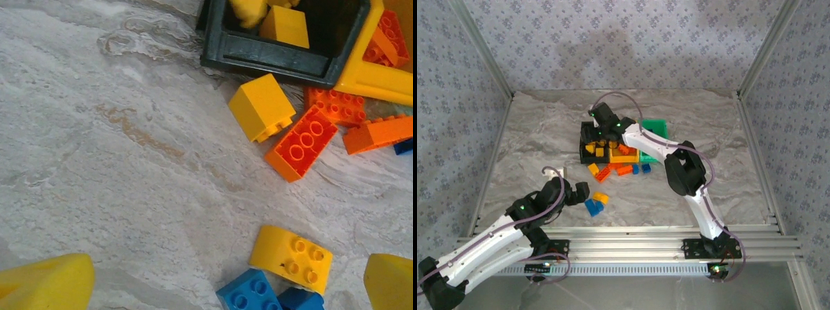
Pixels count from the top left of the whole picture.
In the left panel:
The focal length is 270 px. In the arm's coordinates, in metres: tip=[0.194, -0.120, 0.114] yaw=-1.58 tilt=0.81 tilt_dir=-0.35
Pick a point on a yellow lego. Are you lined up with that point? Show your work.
Yellow lego: at (291, 258)
Going straight down, the gripper lands at: (179, 261)
Offset right in the picture ≈ 0.077 m
Offset up in the picture ≈ 0.003 m
Picture right, in the arm's axes = (cos(yaw), sin(yaw)) = (cos(-1.58), sin(-1.58)) = (-0.009, -1.000)
Picture up, in the arm's axes = (-sin(yaw), cos(yaw)) = (1.000, -0.009)
Move = offset right × picture right + offset up × picture up = 0.077 × (-0.009, -1.000) + 0.003 × (1.000, -0.009) = (0.002, -0.077) m
Target = tip + move = (0.194, -0.120) + (0.002, -0.077) = (0.196, -0.197) m
Distance to move = √(0.002² + (-0.077)²) = 0.077 m
Lined up (within 0.02 m)? 0.077 ≥ 0.02, so no
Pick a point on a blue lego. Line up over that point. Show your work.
Blue lego: at (255, 305)
Going straight down, the gripper lands at: (179, 261)
Offset right in the picture ≈ 0.048 m
Offset up in the picture ≈ -0.027 m
Picture right, in the arm's axes = (cos(yaw), sin(yaw)) = (cos(-1.58), sin(-1.58)) = (-0.009, -1.000)
Picture up, in the arm's axes = (-sin(yaw), cos(yaw)) = (1.000, -0.009)
Move = offset right × picture right + offset up × picture up = 0.048 × (-0.009, -1.000) + (-0.027) × (1.000, -0.009) = (-0.027, -0.048) m
Target = tip + move = (0.194, -0.120) + (-0.027, -0.048) = (0.167, -0.168) m
Distance to move = √((-0.027)² + (-0.048)²) = 0.055 m
Lined up to begin with (within 0.02 m)? 0.055 ≥ 0.02, so no
